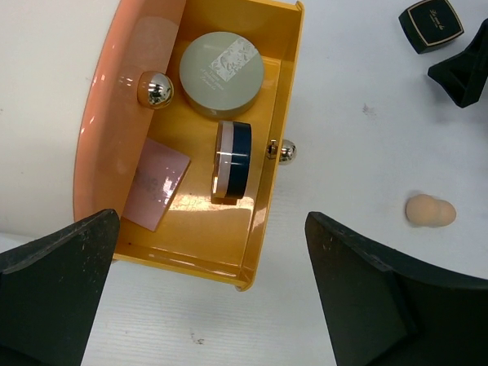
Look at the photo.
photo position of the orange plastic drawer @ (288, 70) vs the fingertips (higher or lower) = higher
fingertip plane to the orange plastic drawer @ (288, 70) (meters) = 0.15
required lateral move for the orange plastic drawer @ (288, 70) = right
